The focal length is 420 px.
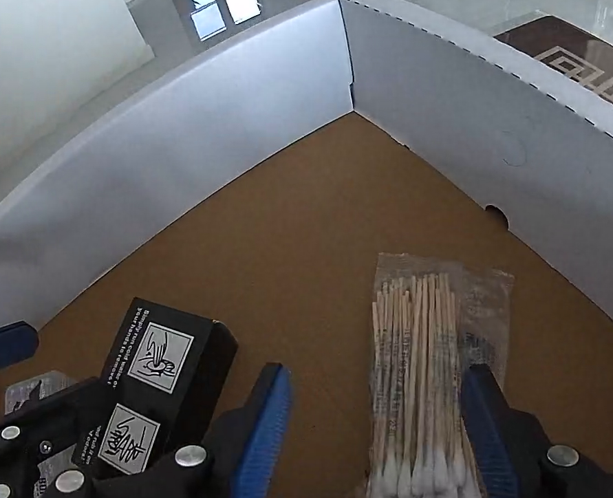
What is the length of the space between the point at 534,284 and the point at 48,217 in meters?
0.290

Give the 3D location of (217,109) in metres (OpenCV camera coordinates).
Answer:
(-0.059, -0.088, 0.257)

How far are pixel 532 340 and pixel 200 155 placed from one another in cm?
22.8

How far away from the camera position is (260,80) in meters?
0.257

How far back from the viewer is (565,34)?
32.1cm

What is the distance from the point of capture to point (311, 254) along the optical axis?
242 millimetres

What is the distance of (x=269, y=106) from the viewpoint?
0.273 metres

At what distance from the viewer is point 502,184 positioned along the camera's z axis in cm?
20.6

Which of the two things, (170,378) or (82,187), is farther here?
(82,187)

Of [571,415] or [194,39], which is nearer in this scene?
[571,415]

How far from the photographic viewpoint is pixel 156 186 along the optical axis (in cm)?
26.8

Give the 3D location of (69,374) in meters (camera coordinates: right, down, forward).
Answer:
(-0.160, 0.079, 0.239)

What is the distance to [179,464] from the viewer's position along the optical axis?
0.244 feet

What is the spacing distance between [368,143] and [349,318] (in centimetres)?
12.9

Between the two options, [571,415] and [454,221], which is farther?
[454,221]

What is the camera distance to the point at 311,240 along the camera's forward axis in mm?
247

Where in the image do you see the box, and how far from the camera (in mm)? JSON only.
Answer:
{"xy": [241, 117], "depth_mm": 269}

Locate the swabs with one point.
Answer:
[424, 399]

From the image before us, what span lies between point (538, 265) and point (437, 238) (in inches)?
2.30
